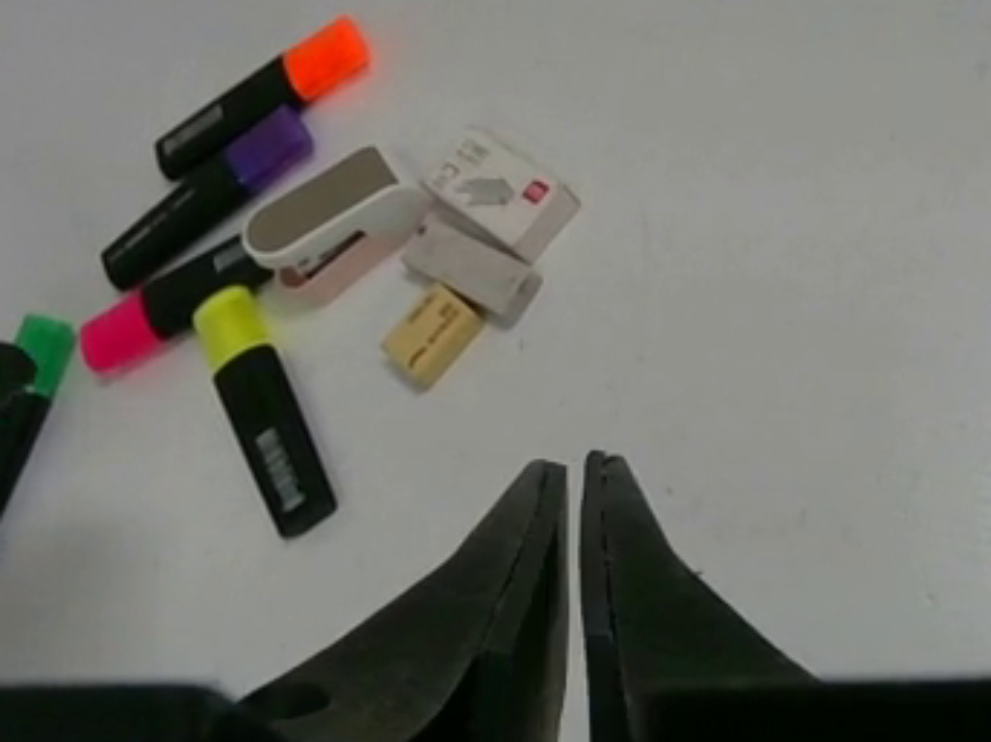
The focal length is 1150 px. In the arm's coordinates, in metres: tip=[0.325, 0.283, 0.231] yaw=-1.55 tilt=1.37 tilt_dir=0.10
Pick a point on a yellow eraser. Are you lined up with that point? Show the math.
Yellow eraser: pixel (443, 324)
Spot straight below the gripper: (863, 720)
Offset right in the image ≈ -0.131 m
Offset up in the image ≈ 0.142 m
Image right, in the arm's axes = (cos(yaw), sin(yaw)) = (cos(-1.55), sin(-1.55)) = (0.021, -1.000)
Image up, in the arm's axes = (-sin(yaw), cos(yaw)) = (1.000, 0.021)
Move = offset right · image right + offset up · image up = -0.131 · (0.021, -1.000) + 0.142 · (1.000, 0.021) = (0.139, 0.134) m
Goal = tip + move = (0.325, 0.283) + (0.139, 0.134) = (0.464, 0.417) m
Distance to move = √(0.139² + 0.134²) = 0.193 m
Lined up (within 0.02 m)? 0.193 ≥ 0.02, so no
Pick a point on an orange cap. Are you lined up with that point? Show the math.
Orange cap: pixel (333, 53)
Spot straight below the gripper: (863, 720)
Offset right in the image ≈ -0.185 m
Offset up in the image ≈ 0.275 m
Image right, in the arm's axes = (cos(yaw), sin(yaw)) = (cos(-1.55), sin(-1.55)) = (0.021, -1.000)
Image up, in the arm's axes = (-sin(yaw), cos(yaw)) = (1.000, 0.021)
Move = offset right · image right + offset up · image up = -0.185 · (0.021, -1.000) + 0.275 · (1.000, 0.021) = (0.271, 0.191) m
Goal = tip + move = (0.325, 0.283) + (0.271, 0.191) = (0.596, 0.474) m
Distance to move = √(0.271² + 0.191²) = 0.332 m
Lined up (within 0.02 m)? 0.332 ≥ 0.02, so no
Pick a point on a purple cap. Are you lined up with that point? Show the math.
Purple cap: pixel (275, 145)
Spot straight below the gripper: (863, 720)
Offset right in the image ≈ -0.210 m
Offset up in the image ≈ 0.236 m
Image right, in the arm's axes = (cos(yaw), sin(yaw)) = (cos(-1.55), sin(-1.55)) = (0.021, -1.000)
Image up, in the arm's axes = (-sin(yaw), cos(yaw)) = (1.000, 0.021)
Move = offset right · image right + offset up · image up = -0.210 · (0.021, -1.000) + 0.236 · (1.000, 0.021) = (0.232, 0.215) m
Goal = tip + move = (0.325, 0.283) + (0.232, 0.215) = (0.557, 0.498) m
Distance to move = √(0.232² + 0.215²) = 0.316 m
Lined up (within 0.02 m)? 0.316 ≥ 0.02, so no
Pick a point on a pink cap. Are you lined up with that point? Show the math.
Pink cap: pixel (114, 339)
Spot straight below the gripper: (863, 720)
Offset right in the image ≈ -0.279 m
Offset up in the image ≈ 0.161 m
Image right, in the arm's axes = (cos(yaw), sin(yaw)) = (cos(-1.55), sin(-1.55)) = (0.021, -1.000)
Image up, in the arm's axes = (-sin(yaw), cos(yaw)) = (1.000, 0.021)
Move = offset right · image right + offset up · image up = -0.279 · (0.021, -1.000) + 0.161 · (1.000, 0.021) = (0.155, 0.282) m
Goal = tip + move = (0.325, 0.283) + (0.155, 0.282) = (0.480, 0.565) m
Distance to move = √(0.155² + 0.282²) = 0.322 m
Lined up (within 0.02 m)? 0.322 ≥ 0.02, so no
